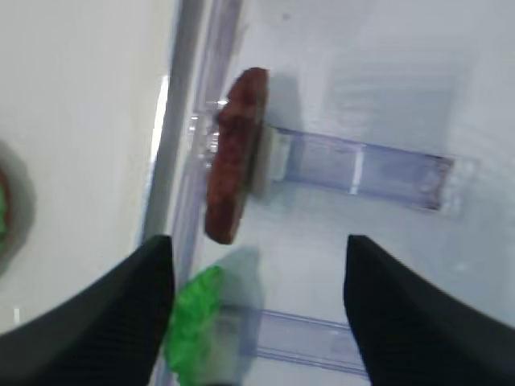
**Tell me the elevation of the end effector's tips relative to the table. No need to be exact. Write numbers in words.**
fourteen centimetres

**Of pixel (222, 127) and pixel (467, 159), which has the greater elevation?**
pixel (222, 127)

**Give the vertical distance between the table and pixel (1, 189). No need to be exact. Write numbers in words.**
two centimetres

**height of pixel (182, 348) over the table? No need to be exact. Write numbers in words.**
eight centimetres

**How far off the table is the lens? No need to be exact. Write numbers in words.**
twenty-six centimetres

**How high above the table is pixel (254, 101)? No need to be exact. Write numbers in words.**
eight centimetres

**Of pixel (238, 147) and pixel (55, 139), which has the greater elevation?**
pixel (238, 147)

